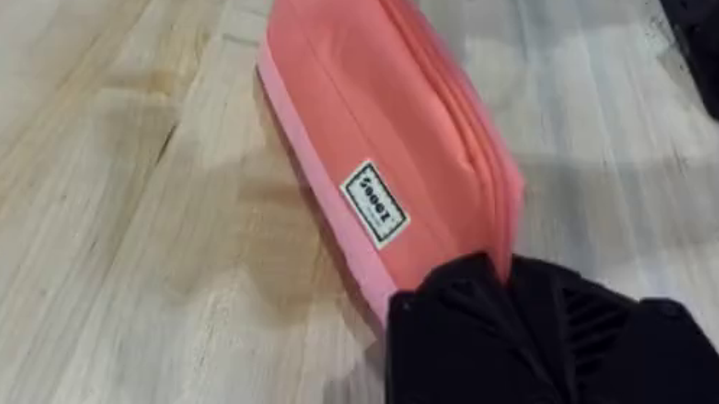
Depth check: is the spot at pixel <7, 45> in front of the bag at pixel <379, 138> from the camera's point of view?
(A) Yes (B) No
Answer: B
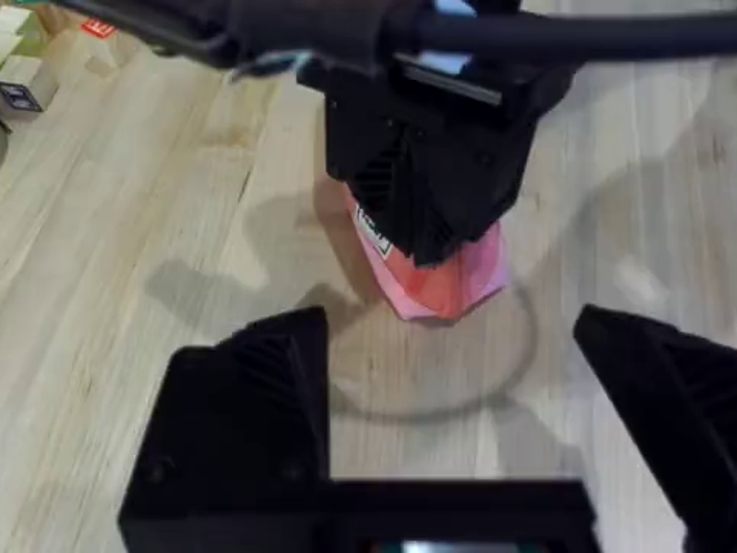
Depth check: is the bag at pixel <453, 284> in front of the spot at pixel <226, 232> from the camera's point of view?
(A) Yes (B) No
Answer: A
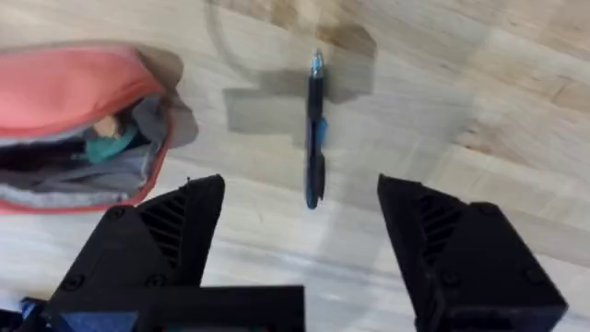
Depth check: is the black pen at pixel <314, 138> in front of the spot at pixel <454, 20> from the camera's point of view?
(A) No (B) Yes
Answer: A
